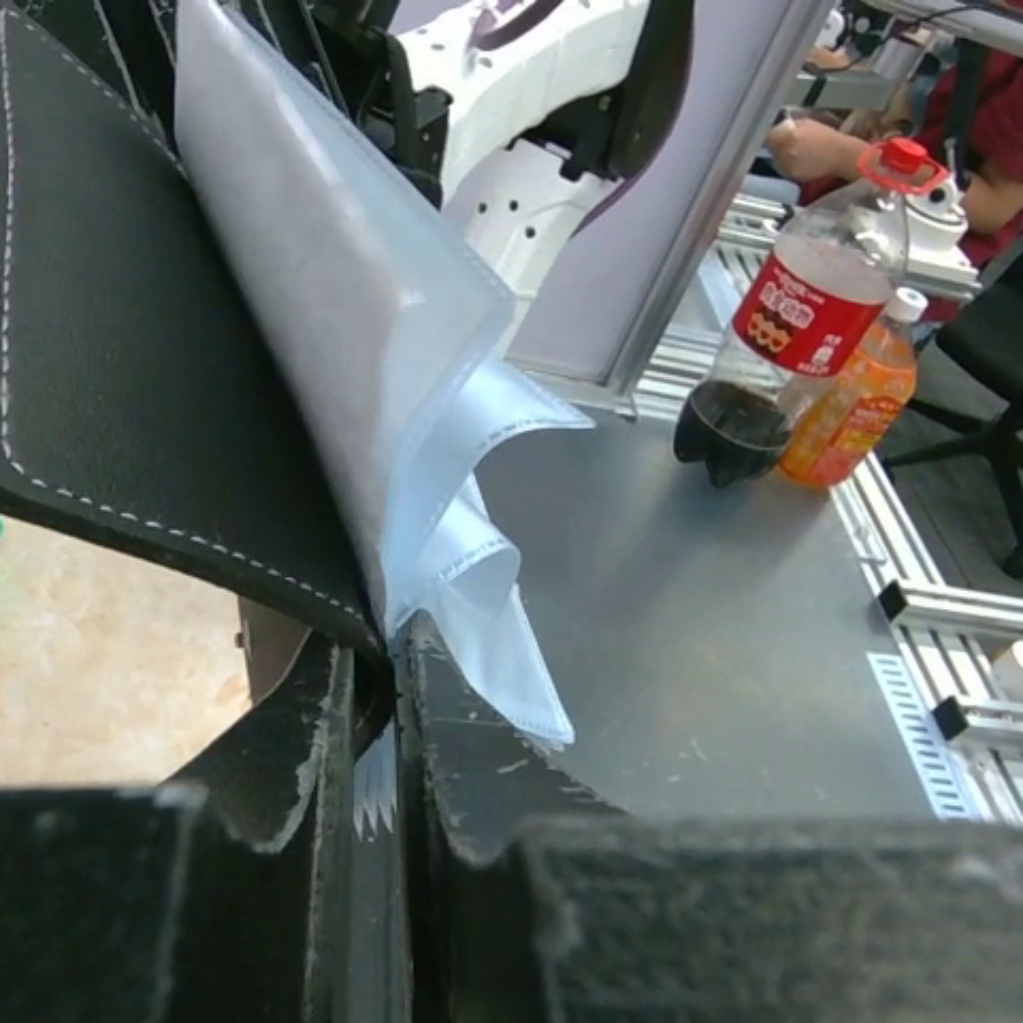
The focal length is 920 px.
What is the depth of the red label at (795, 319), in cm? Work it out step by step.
Physical size: about 9.6 cm
Edges: (747, 298), (855, 345)
Size in pixels = sqrt((855 - 747)^2 + (345 - 298)^2) = 118 px
Depth = focal length * physical size / size in pixels = 920 * 9.6 / 118 = 74.8 cm
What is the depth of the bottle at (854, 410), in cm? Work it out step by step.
Physical size: about 16.7 cm
Edges: (802, 482), (911, 335)
Size in pixels = sqrt((911 - 802)^2 + (482 - 335)^2) = 183 px
Depth = focal length * physical size / size in pixels = 920 * 16.7 / 183 = 84.0 cm
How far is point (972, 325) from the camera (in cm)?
221.8
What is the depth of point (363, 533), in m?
0.127
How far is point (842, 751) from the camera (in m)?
0.706
